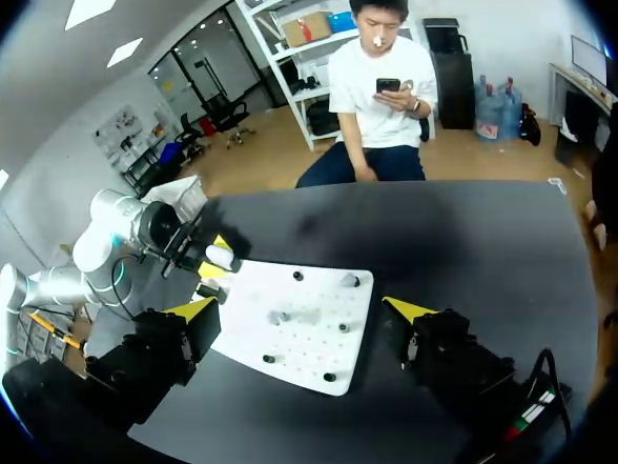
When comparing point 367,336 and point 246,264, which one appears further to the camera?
point 246,264

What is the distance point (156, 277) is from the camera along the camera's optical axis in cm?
45.7

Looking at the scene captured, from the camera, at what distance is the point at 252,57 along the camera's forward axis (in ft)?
9.264

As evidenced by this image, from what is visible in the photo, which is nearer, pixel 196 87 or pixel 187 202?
pixel 187 202

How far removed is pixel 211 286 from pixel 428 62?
101.6 centimetres

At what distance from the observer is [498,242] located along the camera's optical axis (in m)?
0.224

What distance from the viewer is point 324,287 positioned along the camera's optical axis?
286 millimetres

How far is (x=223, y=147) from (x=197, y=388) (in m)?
3.575

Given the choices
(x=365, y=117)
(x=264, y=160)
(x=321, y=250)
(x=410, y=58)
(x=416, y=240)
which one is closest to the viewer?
(x=416, y=240)

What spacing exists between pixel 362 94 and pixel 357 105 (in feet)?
0.223

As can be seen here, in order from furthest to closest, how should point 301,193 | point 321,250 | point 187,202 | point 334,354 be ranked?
point 187,202 > point 301,193 > point 321,250 > point 334,354

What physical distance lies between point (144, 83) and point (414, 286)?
575.3 centimetres

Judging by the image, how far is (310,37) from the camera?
1.126m

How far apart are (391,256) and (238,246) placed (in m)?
0.278

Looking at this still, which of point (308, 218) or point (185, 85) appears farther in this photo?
point (185, 85)

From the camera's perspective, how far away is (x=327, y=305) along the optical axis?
0.268 m

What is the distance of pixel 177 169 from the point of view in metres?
2.376

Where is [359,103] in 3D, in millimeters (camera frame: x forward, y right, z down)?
(816, 218, -542)

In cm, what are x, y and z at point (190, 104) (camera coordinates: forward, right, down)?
(380.5, -260.5, -277.9)

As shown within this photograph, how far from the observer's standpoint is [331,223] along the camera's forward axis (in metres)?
0.363

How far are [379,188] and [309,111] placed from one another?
176.7 cm

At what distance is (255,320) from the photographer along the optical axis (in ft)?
0.948

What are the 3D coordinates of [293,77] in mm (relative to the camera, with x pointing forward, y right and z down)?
(2472, -202, -2078)
